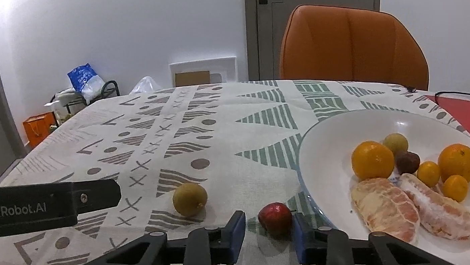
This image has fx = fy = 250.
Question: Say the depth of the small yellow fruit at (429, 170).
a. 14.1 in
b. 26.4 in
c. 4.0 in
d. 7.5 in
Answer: d. 7.5 in

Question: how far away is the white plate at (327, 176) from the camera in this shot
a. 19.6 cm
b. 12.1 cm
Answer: a. 19.6 cm

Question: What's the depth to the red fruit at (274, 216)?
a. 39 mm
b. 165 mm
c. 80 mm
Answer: b. 165 mm

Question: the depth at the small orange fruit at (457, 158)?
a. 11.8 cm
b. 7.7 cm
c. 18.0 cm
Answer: c. 18.0 cm

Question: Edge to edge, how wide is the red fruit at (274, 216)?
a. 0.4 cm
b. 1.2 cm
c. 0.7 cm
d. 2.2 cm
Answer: d. 2.2 cm

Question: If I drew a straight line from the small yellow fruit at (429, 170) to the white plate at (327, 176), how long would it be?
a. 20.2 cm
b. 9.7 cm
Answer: b. 9.7 cm

